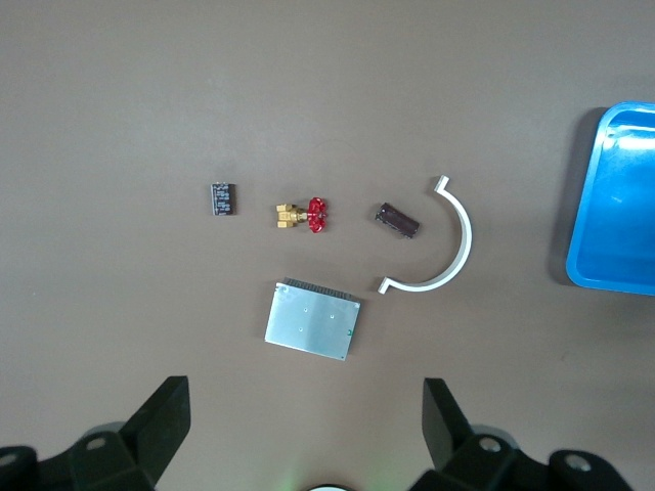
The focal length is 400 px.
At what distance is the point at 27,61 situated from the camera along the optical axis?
591 millimetres

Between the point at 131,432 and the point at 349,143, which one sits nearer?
the point at 131,432

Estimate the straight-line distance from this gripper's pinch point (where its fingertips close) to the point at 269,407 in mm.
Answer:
566

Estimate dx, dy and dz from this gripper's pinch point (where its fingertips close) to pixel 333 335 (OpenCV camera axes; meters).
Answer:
(0.014, 0.069, 0.446)

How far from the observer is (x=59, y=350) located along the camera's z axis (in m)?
0.681

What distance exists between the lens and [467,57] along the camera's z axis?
1.836 ft

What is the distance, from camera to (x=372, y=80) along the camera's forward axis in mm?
572

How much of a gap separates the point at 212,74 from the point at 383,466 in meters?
0.702

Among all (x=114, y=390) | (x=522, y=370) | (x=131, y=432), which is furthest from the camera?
(x=114, y=390)

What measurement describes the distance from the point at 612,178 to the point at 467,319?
0.976ft

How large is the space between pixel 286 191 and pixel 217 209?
0.106 meters

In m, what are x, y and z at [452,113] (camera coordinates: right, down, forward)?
(0.178, -0.199, 0.575)

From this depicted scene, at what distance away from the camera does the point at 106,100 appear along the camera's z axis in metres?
0.596

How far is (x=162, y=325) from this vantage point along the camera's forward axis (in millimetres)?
663

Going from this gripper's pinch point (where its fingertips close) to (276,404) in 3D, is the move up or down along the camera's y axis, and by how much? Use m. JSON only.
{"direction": "down", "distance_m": 0.204}

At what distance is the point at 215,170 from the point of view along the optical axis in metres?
0.609

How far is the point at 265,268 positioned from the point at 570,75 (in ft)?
1.737

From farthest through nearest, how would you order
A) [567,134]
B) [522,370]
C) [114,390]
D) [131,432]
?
[114,390] → [522,370] → [567,134] → [131,432]

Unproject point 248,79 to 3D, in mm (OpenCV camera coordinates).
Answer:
(-121, -251, 580)

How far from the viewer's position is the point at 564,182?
58.5 centimetres

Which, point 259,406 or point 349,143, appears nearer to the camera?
point 349,143

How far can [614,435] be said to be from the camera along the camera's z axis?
0.658 meters

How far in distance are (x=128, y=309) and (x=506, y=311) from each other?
0.618m

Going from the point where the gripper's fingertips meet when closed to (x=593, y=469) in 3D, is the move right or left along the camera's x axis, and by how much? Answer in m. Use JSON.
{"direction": "right", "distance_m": 0.072}

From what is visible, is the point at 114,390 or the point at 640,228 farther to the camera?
the point at 114,390

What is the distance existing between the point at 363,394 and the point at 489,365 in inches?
8.36

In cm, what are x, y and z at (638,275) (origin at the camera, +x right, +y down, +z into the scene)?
(46.9, 3.9, 60.0)
